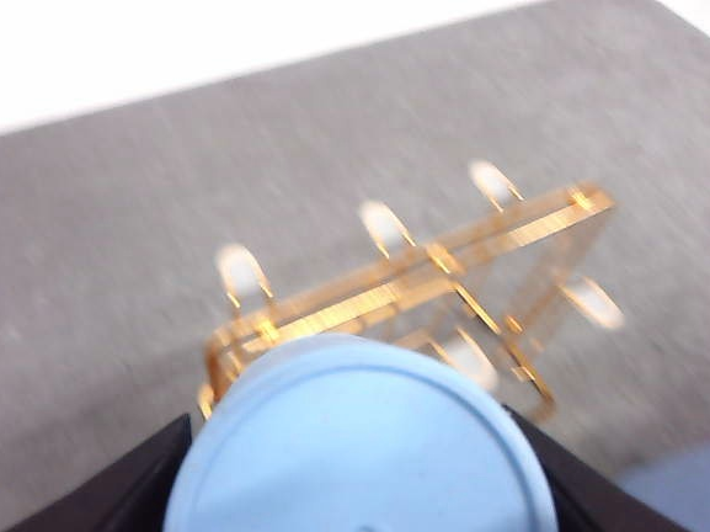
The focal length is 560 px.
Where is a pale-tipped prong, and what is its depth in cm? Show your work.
Position in the image: (607, 314)
Opposite edges: (571, 280), (618, 327)
Size in pixels = √((618 - 571)² + (327 - 280)²) = 66 px
True size ≈ 5.4 cm
Depth = focal length × true size / size in pixels = 560 × 5.4 / 66 = 45.8 cm
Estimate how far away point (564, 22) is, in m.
0.74
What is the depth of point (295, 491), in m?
0.09
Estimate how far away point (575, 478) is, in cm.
9.4
